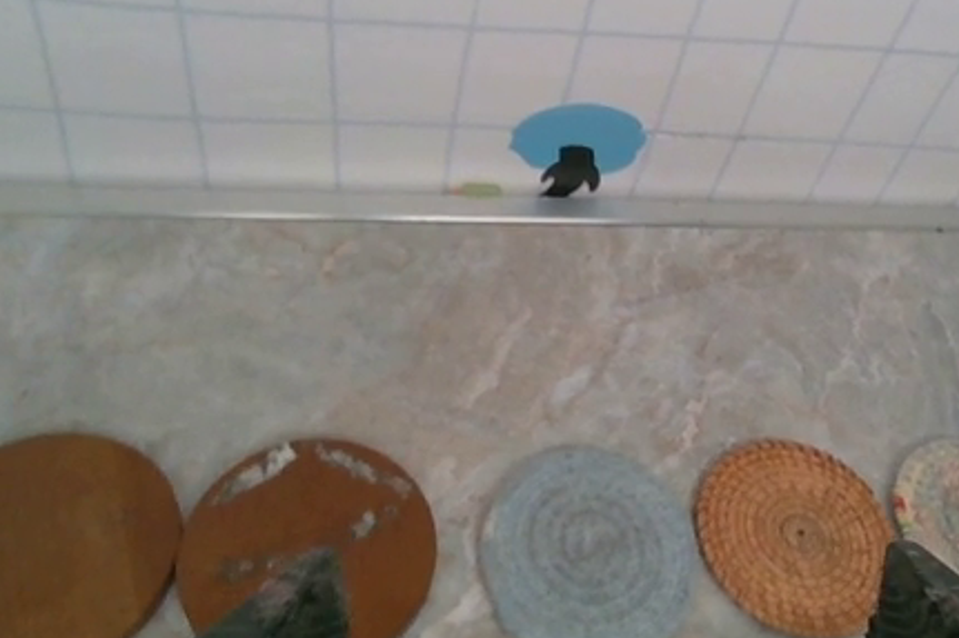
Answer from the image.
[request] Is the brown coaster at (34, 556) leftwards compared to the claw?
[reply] Yes
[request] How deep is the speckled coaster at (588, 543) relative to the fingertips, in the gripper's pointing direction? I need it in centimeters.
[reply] 24.4
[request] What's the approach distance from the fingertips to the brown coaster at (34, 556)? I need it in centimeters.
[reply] 19.3
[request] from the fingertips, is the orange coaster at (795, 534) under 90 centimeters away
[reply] Yes
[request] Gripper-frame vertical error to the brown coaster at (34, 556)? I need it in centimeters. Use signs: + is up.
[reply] -18.5
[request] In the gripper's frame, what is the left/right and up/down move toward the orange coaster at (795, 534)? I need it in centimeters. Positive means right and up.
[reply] [9.8, -24.0]
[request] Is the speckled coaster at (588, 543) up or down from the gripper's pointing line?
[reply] down
